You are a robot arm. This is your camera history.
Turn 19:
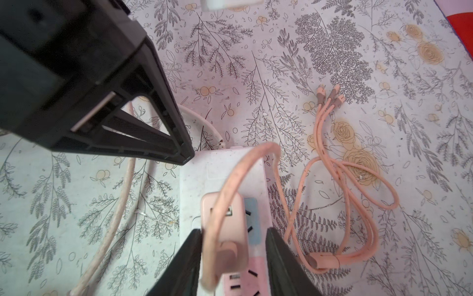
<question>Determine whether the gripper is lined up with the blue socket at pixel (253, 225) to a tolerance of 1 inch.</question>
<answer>nope</answer>
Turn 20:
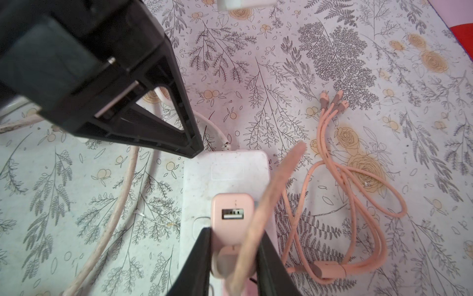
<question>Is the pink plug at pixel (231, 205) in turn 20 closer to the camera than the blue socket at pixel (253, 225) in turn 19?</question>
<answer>yep</answer>
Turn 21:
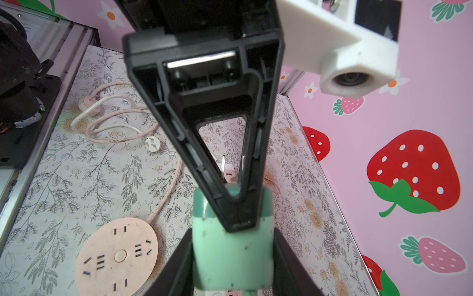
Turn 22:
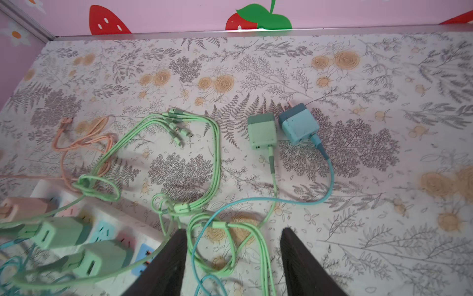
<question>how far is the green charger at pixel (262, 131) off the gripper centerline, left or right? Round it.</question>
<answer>right by 2 inches</answer>
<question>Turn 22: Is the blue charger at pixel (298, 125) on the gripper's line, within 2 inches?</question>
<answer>nope</answer>
